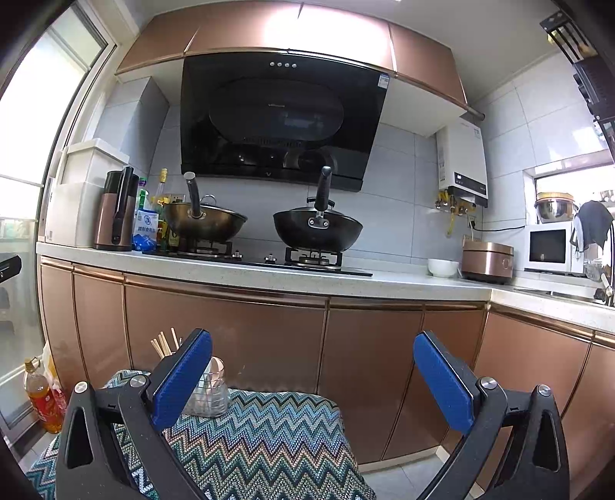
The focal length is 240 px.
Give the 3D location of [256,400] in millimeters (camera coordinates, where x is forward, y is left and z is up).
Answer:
(510, 140, -348)

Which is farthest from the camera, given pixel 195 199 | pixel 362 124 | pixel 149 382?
pixel 362 124

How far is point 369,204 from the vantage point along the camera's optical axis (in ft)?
3.85

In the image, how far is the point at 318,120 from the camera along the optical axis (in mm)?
785

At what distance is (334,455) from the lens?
34.8 cm

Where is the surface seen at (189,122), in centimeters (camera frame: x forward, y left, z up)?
(81.0, 54.6, 61.5)

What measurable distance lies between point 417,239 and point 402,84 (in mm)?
816

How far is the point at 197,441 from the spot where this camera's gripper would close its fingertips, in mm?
441

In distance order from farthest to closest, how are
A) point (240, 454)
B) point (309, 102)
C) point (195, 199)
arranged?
point (309, 102) > point (195, 199) > point (240, 454)

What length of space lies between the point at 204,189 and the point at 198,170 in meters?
0.11

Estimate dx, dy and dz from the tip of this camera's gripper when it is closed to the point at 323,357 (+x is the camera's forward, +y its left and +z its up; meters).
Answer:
(0.458, -0.027, -0.215)

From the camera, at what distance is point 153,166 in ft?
3.27

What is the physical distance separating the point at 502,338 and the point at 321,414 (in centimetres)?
63.5

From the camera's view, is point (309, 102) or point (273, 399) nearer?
point (273, 399)

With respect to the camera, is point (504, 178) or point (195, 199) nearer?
point (195, 199)

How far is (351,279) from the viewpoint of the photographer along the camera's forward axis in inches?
22.66

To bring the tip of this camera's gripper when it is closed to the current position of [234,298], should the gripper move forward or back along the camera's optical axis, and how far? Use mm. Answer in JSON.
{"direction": "forward", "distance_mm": 415}

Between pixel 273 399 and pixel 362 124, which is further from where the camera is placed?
pixel 362 124

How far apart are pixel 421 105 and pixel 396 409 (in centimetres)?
131.4

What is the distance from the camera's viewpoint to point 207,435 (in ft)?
1.16

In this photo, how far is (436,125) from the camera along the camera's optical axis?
104.3 cm

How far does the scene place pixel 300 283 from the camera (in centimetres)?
55.7

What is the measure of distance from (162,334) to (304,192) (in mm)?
902

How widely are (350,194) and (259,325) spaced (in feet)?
2.76

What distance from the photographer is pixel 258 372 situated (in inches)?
22.26

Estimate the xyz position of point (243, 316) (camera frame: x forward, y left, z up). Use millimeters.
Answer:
(550, 169, -132)

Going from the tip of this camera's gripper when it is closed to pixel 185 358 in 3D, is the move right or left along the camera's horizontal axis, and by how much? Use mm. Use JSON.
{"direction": "left", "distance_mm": 54}
